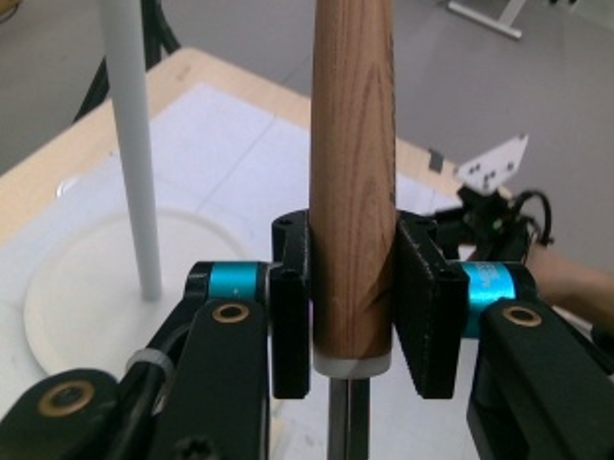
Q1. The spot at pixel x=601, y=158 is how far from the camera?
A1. 2.06 m

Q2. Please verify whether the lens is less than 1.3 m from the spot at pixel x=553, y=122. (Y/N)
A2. N

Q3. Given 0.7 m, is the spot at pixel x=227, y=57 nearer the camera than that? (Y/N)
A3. N

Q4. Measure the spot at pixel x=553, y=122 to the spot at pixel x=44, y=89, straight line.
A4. 2.28 m

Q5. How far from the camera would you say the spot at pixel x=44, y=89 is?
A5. 1.43 m

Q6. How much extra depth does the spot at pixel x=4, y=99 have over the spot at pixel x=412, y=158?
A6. 0.69 m

